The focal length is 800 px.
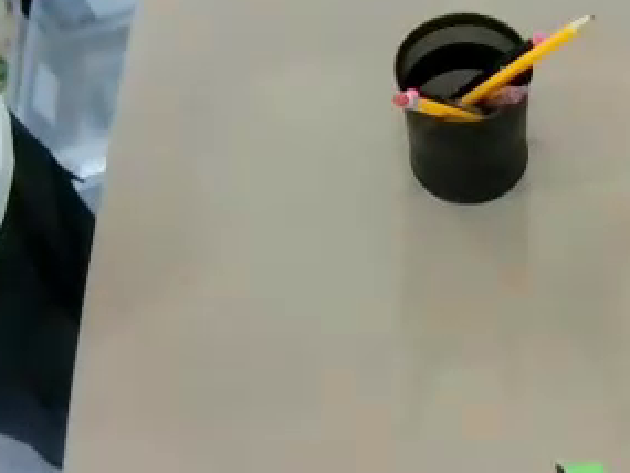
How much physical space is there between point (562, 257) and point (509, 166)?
6.8cm

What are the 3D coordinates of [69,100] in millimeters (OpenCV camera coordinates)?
(-593, -333, 1866)

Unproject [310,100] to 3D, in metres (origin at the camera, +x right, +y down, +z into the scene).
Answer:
(-0.003, -0.102, 0.598)

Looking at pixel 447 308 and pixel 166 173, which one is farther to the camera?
pixel 166 173

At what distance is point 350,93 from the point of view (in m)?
0.59

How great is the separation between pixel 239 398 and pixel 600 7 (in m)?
0.40

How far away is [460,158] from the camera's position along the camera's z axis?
1.607 ft

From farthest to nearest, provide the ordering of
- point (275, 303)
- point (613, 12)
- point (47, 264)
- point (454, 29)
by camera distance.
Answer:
point (47, 264), point (613, 12), point (275, 303), point (454, 29)

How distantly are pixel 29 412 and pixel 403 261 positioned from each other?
1.526 feet

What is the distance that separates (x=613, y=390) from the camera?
1.509 feet

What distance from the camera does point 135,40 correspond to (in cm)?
66.4

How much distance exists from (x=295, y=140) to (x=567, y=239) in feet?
0.68

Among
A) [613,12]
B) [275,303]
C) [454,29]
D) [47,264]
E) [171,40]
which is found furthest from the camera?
[47,264]

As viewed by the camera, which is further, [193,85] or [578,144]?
[193,85]

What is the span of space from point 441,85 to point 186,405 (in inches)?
10.52

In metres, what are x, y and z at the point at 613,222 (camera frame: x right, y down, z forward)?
(0.198, -0.011, 0.508)

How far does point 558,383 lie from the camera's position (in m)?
0.47

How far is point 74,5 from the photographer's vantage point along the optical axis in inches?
75.16

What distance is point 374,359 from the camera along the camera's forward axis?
1.643ft

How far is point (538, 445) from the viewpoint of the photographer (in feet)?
1.50

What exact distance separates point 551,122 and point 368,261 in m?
0.17

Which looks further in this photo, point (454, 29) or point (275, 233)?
point (275, 233)

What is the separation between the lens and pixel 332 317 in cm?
51.9
